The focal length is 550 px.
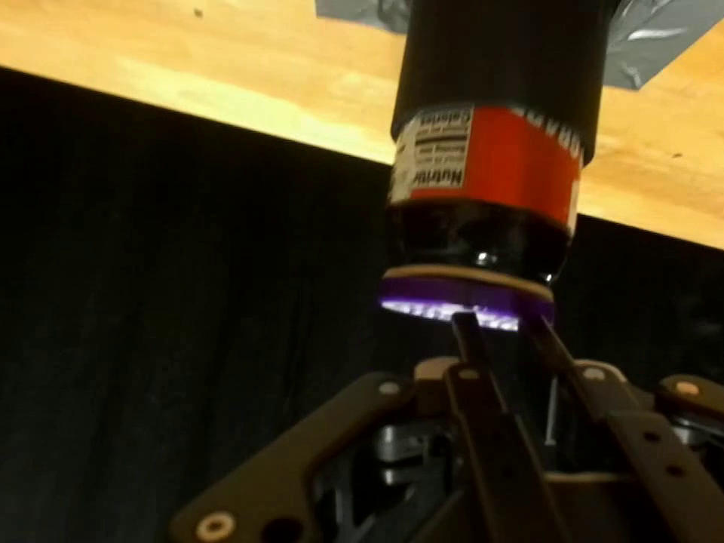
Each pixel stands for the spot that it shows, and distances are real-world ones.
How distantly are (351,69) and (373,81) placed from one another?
0.016 metres

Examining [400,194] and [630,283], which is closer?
[400,194]

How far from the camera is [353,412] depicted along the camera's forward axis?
0.112 m

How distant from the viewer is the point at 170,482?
610 mm

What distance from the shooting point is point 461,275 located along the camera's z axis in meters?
0.174

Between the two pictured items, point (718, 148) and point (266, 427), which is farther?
point (266, 427)

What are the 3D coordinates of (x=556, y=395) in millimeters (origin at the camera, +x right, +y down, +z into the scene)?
(49, 31, 136)

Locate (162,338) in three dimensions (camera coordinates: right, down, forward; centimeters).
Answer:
(-21.5, 7.2, 61.6)

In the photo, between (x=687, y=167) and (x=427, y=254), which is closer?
(x=427, y=254)

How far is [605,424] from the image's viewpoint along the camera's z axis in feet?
0.331

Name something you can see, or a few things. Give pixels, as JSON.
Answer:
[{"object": "thin tan ring", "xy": [468, 273]}]

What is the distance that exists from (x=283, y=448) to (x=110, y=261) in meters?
0.567

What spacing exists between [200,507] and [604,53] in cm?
20.0

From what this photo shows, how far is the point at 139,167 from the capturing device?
0.615 metres

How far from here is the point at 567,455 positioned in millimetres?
128

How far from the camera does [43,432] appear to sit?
1.949 ft

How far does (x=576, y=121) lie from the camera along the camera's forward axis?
187 mm

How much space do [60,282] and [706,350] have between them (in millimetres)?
826
